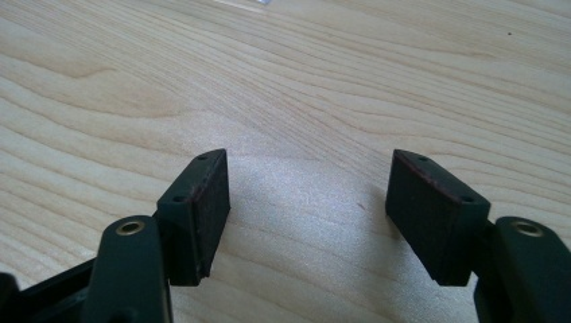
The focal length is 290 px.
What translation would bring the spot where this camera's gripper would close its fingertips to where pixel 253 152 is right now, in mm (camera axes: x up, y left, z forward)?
(10, 22, 14)

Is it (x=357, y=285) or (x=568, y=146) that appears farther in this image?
(x=568, y=146)

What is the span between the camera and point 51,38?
0.155 metres

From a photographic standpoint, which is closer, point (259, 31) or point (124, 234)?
point (124, 234)

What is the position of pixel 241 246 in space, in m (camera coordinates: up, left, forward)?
(-0.032, 0.016, 0.108)

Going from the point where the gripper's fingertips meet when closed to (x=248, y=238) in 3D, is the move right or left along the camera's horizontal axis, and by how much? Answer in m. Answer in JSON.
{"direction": "left", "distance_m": 0.023}

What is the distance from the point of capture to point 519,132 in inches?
5.31

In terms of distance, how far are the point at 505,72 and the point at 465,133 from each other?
0.051 m

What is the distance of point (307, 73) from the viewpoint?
148mm

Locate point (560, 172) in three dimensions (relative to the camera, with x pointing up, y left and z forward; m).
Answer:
(-0.005, -0.119, 0.126)

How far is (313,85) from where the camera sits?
14.4 centimetres

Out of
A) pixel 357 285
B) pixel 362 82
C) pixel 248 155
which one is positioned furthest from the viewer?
pixel 362 82

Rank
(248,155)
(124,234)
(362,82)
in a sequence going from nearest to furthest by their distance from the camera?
1. (124,234)
2. (248,155)
3. (362,82)

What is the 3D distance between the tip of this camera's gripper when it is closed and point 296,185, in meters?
0.009

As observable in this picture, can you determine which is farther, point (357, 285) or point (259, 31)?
point (259, 31)

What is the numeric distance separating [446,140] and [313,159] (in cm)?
6.2

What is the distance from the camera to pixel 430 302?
0.101 metres

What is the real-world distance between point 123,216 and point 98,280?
0.068 meters

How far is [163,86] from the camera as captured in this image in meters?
0.141

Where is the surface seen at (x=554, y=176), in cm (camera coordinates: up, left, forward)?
(-0.7, -11.5, 12.5)

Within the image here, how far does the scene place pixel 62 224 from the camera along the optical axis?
111mm

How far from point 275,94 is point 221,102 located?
26mm

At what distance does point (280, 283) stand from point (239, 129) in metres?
0.067

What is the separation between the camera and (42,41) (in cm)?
15.4

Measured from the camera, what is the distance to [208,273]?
0.241 ft

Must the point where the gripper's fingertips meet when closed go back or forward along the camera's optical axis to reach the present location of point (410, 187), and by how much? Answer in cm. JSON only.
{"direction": "back", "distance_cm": 2.9}
